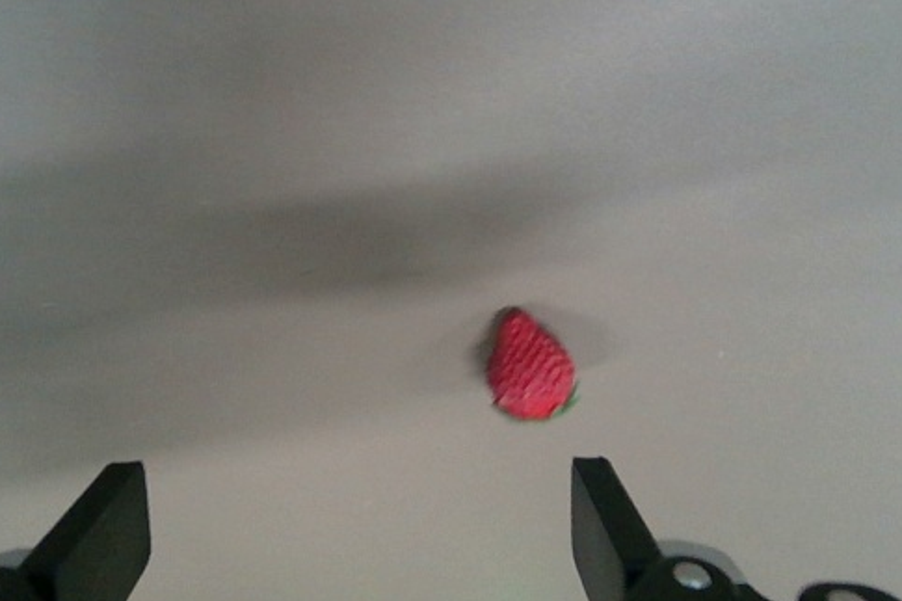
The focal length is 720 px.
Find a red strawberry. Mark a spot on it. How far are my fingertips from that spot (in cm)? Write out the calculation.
Where the fingertips would meet: pixel (360, 471), depth ≈ 16.4 cm
Red strawberry: pixel (529, 369), depth ≈ 24.3 cm
Ahead = object depth − fingertip depth = 24.3 − 16.4 = 7.9 cm
Right of the fingertips ≈ 5.2 cm
Down from the fingertips ≈ -0.6 cm
Distance = √(ahead² + right² + down²) = √(7.9² + 5.2² + (-0.6)²) = 9.5 cm
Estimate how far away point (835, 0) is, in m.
0.201
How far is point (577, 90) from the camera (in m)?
0.213
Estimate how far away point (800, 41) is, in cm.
20.7
